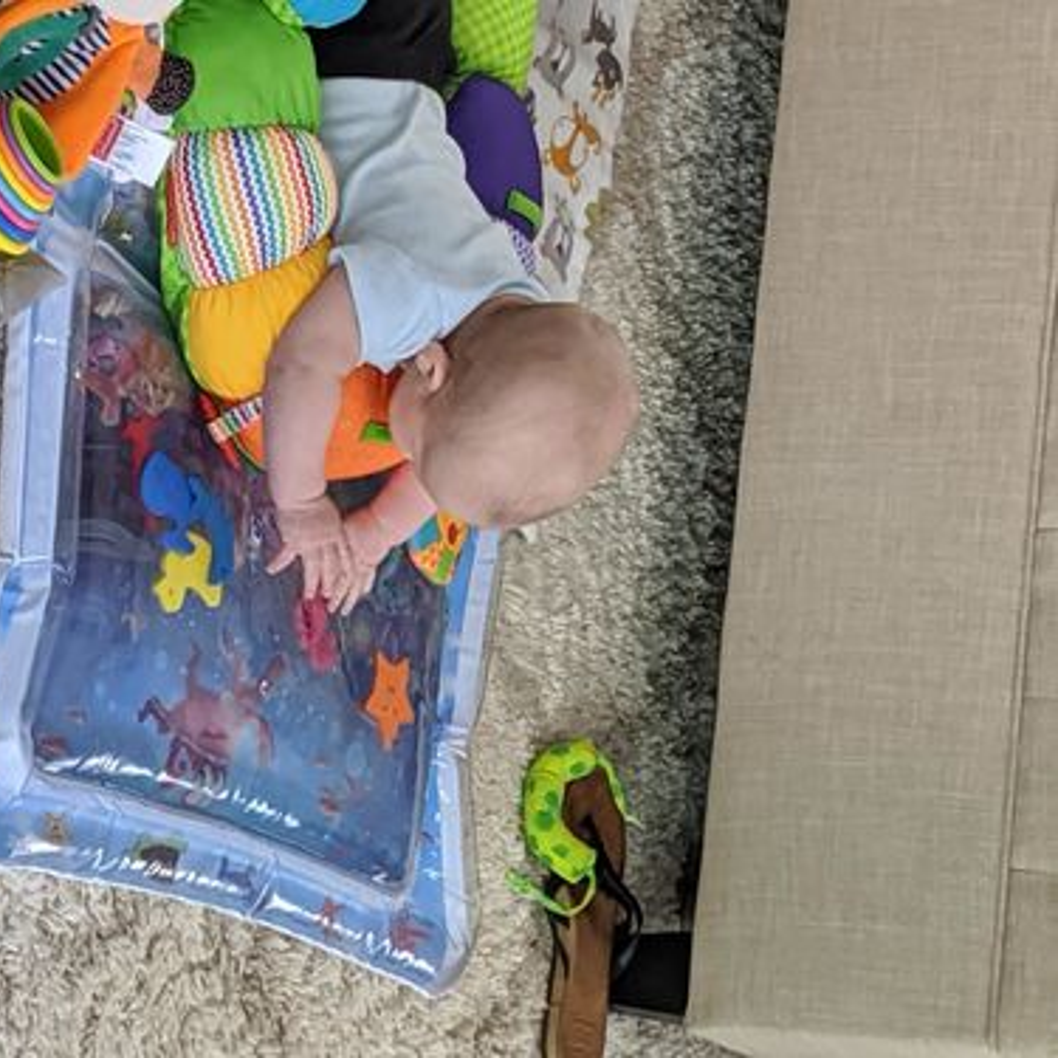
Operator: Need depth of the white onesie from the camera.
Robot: 5.7 feet.
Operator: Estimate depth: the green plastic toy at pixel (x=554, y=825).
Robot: 6.7 feet.
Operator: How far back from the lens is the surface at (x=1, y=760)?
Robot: 5.5 feet.
